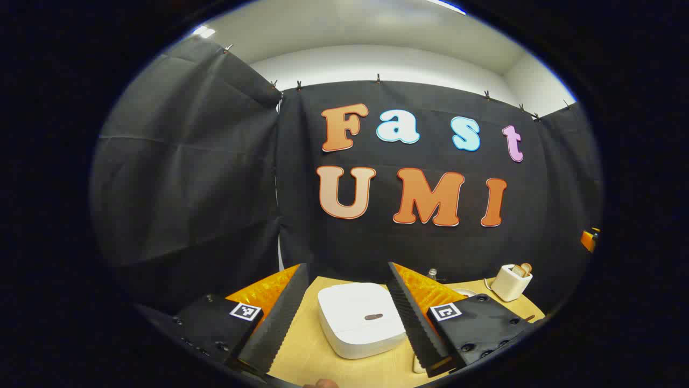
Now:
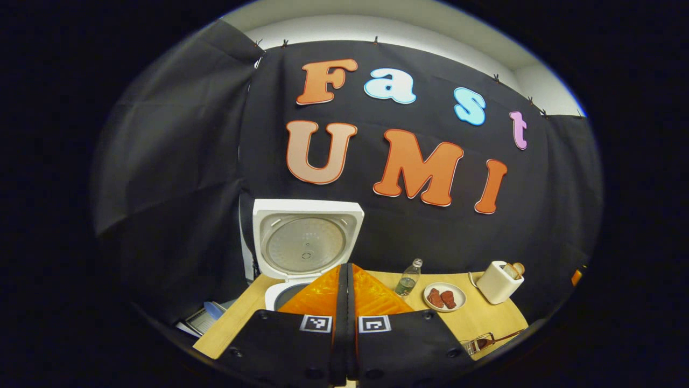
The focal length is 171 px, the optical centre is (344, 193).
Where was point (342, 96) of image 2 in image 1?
[359, 141]
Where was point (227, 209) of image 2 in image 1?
[270, 243]
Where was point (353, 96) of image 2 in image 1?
[368, 140]
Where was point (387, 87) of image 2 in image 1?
[395, 129]
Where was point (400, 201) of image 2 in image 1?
[416, 226]
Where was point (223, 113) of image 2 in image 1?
[259, 160]
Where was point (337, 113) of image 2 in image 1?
[357, 157]
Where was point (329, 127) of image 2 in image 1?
[353, 171]
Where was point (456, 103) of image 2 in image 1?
[454, 134]
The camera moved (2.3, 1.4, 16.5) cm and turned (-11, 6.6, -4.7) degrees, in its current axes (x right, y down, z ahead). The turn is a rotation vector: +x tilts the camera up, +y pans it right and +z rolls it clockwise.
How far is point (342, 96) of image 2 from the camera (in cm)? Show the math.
Same point in image 1: (359, 141)
Lens distortion: too large to triangulate
Depth ≈ 61.2 cm
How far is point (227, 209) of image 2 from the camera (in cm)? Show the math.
Same point in image 1: (270, 243)
Lens distortion: too large to triangulate
Depth ≈ 72.8 cm
